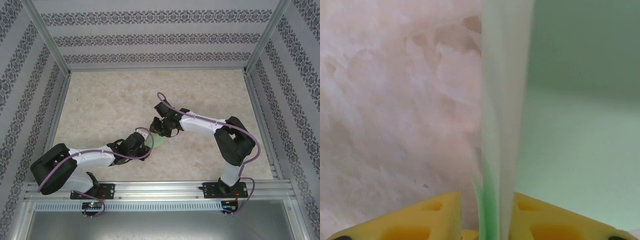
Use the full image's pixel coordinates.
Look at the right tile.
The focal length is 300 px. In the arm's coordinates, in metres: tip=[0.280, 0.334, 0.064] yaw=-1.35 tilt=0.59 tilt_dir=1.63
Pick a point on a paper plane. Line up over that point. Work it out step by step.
Paper plane: pixel (506, 98)
Spot straight below the gripper: (544, 137)
Error right in the picture ≈ -0.019 m
Error up in the picture ≈ 0.016 m
Picture right, in the arm's axes = (cos(yaw), sin(yaw)) = (cos(-1.35), sin(-1.35)) = (0.219, -0.976)
Picture up, in the arm's axes = (-sin(yaw), cos(yaw)) = (0.976, 0.219)
Move = error right × picture right + error up × picture up = -0.019 × (0.219, -0.976) + 0.016 × (0.976, 0.219) = (0.011, 0.022) m
New position = tip + move = (0.280, 0.334) + (0.011, 0.022) = (0.291, 0.356) m
Length of the move = √(0.011² + 0.022²) = 0.025 m
Already lined up (within 0.02 m)? 0.025 ≥ 0.02, so no
